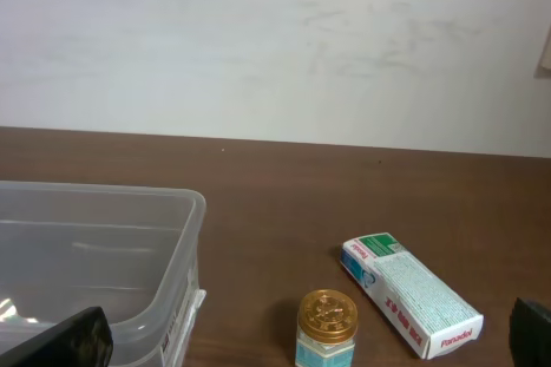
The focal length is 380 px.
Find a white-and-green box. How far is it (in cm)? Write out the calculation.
Pixel: (410, 295)
Endpoints: (344, 243), (461, 345)
Apparent size = sqrt((461 - 344)**2 + (345 - 243)**2) = 155 px
Actual size ~ 12.5 cm
Distance from the camera = focal length * actual size / apparent size = 380 * 12.5 / 155 = 30.6 cm
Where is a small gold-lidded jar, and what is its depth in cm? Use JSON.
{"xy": [327, 332], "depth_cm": 24.0}
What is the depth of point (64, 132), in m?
0.62
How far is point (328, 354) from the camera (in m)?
0.25
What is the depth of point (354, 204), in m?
0.47
